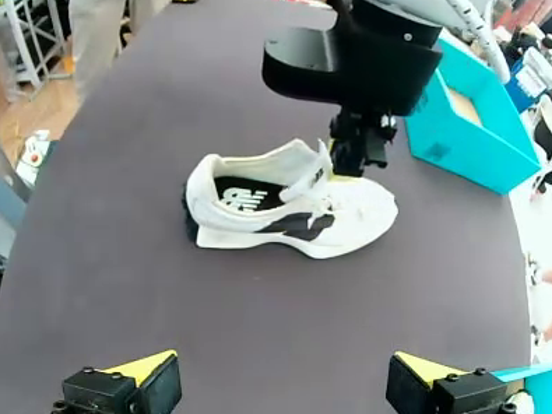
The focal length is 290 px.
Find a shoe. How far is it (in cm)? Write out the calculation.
Location: (359, 210)
Endpoints: (287, 244), (297, 139)
Apparent span = sqrt((297 - 287)**2 + (244 - 139)**2) = 105 px
Actual span ~ 13.0 cm
Distance from the camera = focal length * actual span / apparent span = 290 * 13.0 / 105 = 35.9 cm
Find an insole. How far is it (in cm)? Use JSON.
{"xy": [242, 193], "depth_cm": 36.2}
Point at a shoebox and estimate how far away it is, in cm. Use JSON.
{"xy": [466, 126], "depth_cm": 41.6}
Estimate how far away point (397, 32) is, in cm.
12.8
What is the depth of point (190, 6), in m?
0.576
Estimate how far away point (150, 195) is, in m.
0.379
